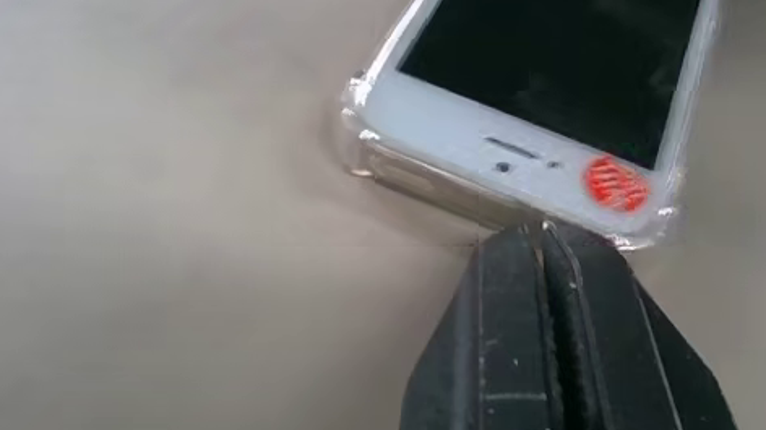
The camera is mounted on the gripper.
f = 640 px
**Let's figure out how wide the red sticker located at (614,184) is.**
1.1 cm.

